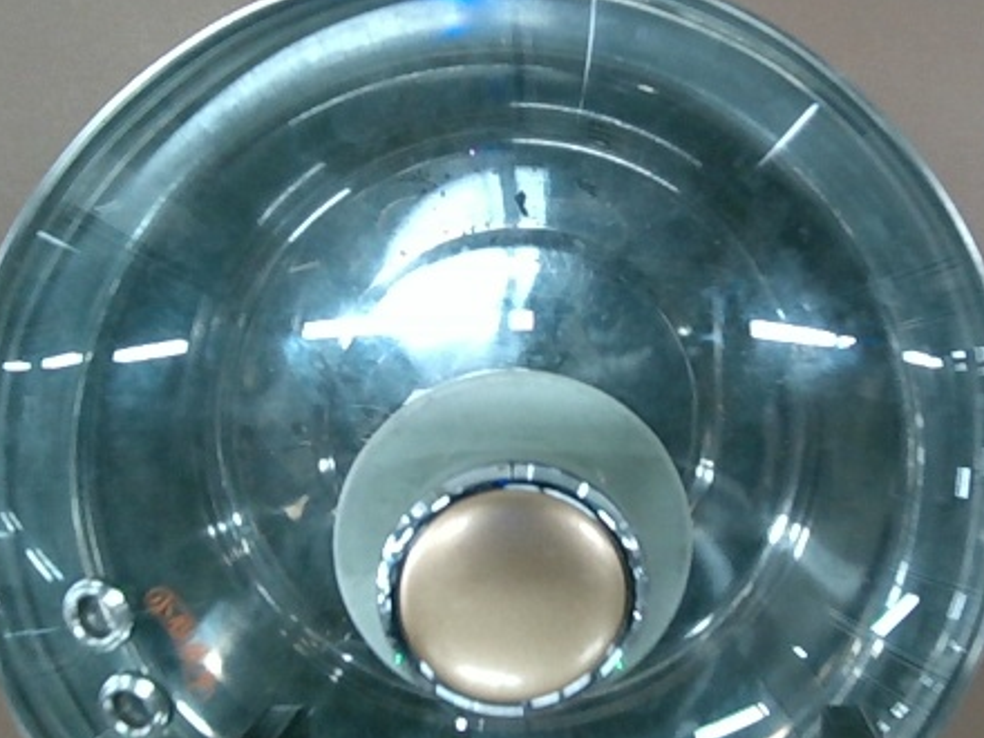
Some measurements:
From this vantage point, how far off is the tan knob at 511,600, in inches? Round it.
6
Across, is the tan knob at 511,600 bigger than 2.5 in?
No.
